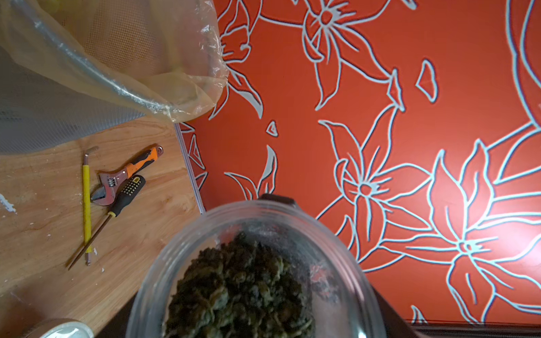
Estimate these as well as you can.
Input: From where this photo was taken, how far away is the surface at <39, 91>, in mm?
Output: 199 mm.
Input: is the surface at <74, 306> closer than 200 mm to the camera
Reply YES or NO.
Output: NO.
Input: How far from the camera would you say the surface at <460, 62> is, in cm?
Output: 50.8 cm.
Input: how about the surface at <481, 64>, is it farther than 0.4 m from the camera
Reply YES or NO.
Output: YES.
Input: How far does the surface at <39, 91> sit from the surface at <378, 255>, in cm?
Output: 72.4 cm.
